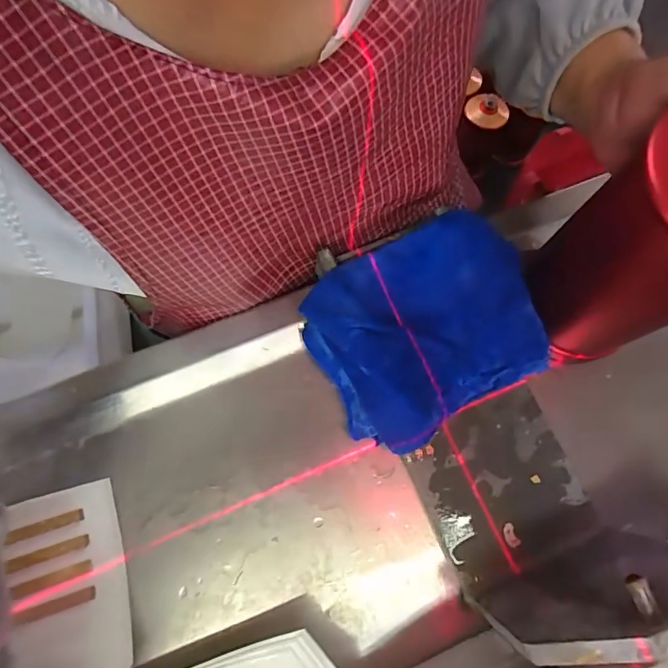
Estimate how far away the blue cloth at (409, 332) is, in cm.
32.6
